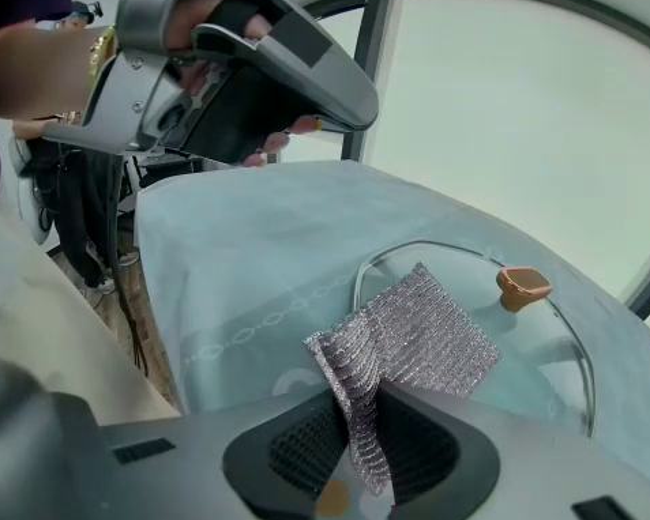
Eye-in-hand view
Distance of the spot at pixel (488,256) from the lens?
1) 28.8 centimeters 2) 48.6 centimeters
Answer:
1
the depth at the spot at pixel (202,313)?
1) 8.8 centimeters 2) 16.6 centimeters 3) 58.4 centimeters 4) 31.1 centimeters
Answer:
2
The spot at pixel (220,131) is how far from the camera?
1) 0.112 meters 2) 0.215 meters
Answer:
1
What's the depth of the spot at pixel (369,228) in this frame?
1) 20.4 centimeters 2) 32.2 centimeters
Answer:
2
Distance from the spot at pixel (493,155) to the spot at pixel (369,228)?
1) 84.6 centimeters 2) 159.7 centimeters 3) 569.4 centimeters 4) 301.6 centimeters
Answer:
1
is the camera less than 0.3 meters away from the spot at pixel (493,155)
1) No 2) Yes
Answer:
1
